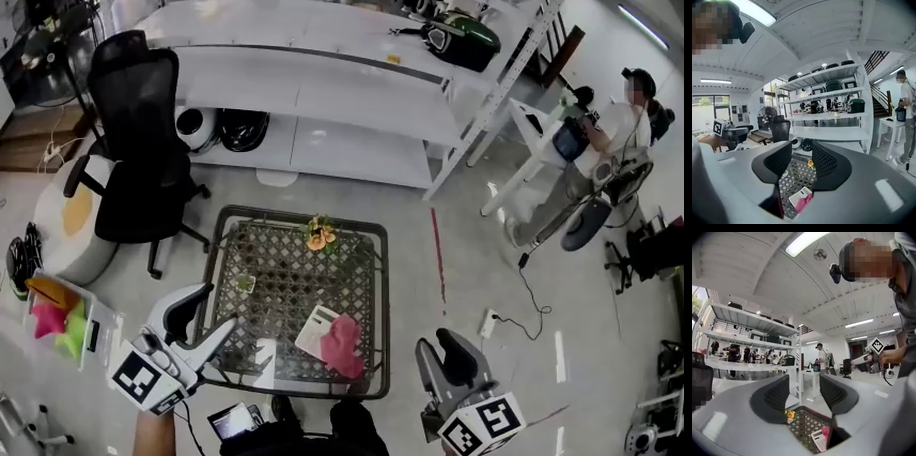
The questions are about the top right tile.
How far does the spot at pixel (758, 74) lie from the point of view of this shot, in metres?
Approximately 2.232 metres.
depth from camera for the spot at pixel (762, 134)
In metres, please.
Approximately 3.067 metres.
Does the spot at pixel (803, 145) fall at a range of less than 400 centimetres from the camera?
Yes.
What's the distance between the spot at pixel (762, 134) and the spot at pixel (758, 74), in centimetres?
Approximately 291.4 centimetres.
